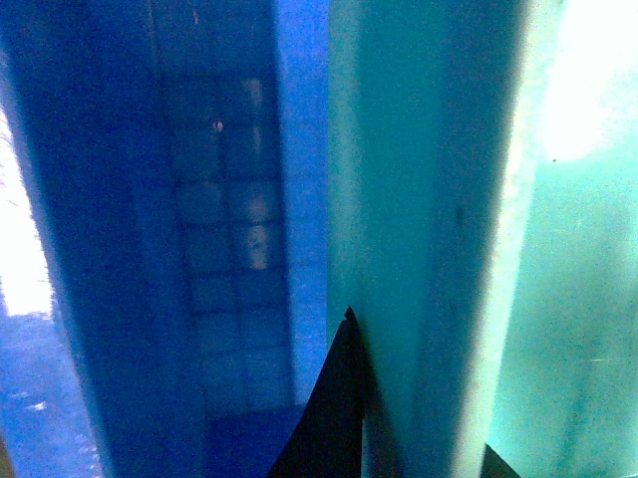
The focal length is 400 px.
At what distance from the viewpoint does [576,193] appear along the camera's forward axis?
15.7cm

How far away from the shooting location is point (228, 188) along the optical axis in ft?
0.718

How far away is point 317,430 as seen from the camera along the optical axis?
0.204ft

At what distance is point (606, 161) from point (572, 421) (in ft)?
0.390

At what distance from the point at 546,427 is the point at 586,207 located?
0.330 ft

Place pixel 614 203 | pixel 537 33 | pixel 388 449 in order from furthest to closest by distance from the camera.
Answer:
pixel 614 203, pixel 388 449, pixel 537 33

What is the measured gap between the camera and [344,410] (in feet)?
0.217

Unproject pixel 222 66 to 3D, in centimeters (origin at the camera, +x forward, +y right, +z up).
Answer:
(19.9, -5.2, 9.0)

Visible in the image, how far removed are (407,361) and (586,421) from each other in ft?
0.580

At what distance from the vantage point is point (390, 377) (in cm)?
7.1

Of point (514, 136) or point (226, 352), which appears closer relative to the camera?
point (514, 136)

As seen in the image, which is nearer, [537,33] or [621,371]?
[537,33]

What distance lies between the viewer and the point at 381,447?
75 mm

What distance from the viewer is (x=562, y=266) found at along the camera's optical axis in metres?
0.163

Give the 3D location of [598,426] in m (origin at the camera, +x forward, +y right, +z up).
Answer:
(0.192, 0.129, -0.085)

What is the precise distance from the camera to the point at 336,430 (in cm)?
6.2

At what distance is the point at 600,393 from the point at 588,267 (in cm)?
6.8

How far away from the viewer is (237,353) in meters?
0.254

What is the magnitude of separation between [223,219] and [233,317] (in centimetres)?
6.2

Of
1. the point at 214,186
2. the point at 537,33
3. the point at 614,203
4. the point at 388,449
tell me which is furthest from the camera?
the point at 214,186

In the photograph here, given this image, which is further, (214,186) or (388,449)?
(214,186)

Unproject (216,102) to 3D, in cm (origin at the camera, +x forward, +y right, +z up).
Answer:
(20.4, -5.7, 7.4)
